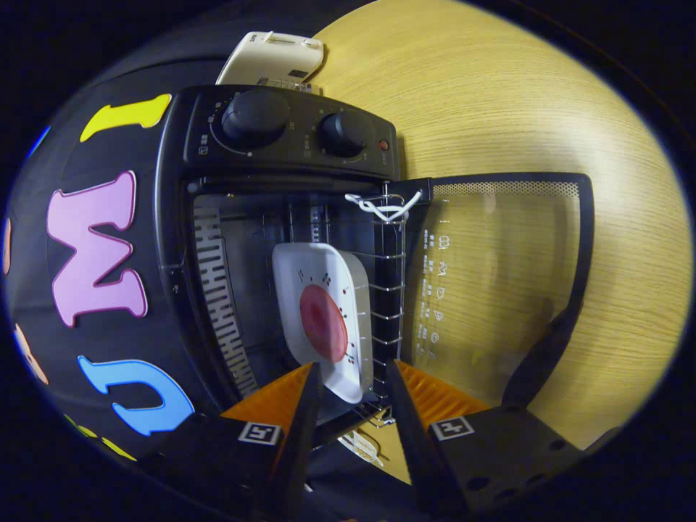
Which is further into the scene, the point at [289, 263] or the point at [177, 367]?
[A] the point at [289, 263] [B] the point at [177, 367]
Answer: B
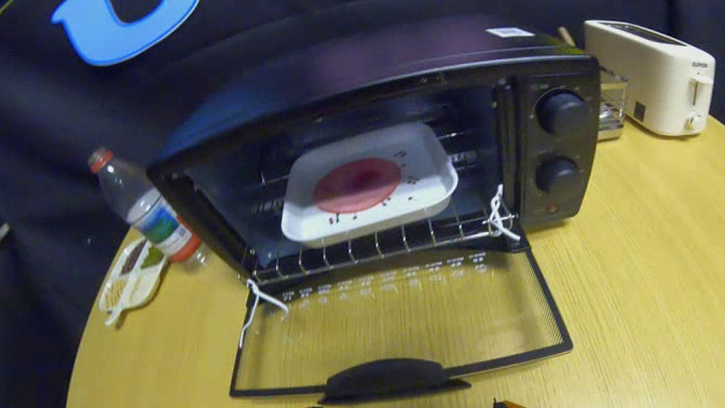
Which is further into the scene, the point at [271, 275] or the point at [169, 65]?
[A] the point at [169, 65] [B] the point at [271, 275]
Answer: A
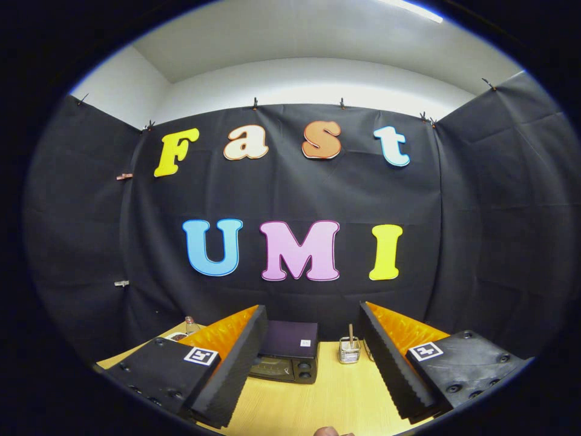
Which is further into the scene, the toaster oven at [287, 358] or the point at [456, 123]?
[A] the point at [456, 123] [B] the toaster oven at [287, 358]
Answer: A
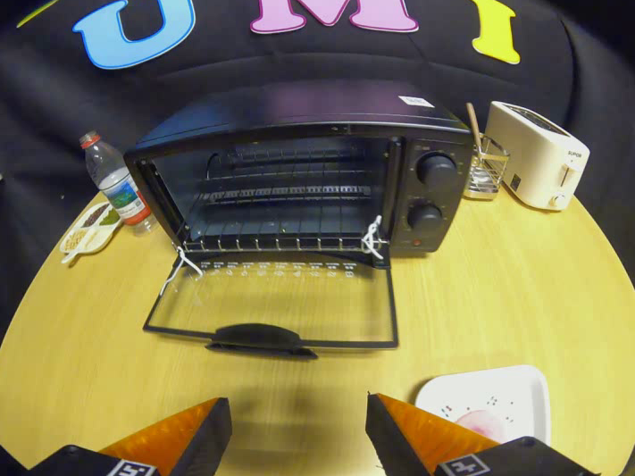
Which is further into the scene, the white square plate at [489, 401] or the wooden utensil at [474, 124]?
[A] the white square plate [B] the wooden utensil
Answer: B
